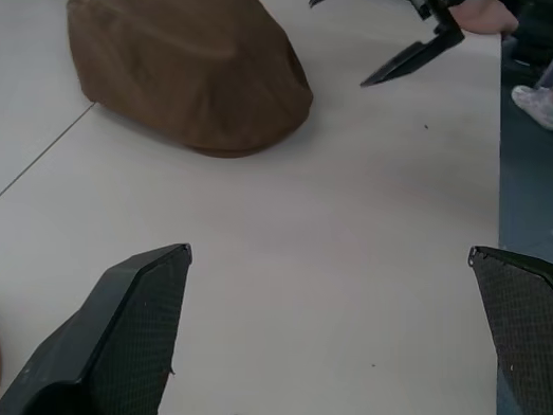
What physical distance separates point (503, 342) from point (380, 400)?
7.27 inches

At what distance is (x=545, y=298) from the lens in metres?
0.071

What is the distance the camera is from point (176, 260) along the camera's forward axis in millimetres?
93

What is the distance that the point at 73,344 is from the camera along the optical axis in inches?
2.39

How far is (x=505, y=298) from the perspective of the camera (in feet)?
0.279

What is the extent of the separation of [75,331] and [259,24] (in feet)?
1.234

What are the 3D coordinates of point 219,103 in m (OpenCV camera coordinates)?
(-0.048, -0.089, 0.363)

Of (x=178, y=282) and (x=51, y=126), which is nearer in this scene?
(x=178, y=282)

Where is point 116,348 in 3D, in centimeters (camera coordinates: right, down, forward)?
(-2.5, 2.2, 6.4)

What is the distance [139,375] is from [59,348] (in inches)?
0.60

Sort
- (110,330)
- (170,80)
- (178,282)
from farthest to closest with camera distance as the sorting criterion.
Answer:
(170,80) > (178,282) > (110,330)

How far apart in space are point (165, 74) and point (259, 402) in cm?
27.2

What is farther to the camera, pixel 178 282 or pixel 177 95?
pixel 177 95

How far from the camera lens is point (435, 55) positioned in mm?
330

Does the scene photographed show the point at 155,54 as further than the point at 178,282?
Yes

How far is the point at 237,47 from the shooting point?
36.6 centimetres

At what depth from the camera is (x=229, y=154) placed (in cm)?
38.0

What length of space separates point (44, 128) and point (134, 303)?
371mm

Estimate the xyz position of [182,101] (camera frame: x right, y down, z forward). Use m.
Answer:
(-0.080, -0.090, 0.362)

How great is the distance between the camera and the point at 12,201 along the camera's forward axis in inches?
12.79

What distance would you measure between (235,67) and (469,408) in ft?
1.024

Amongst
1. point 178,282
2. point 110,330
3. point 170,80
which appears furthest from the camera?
point 170,80

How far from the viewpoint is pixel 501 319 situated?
0.087 meters
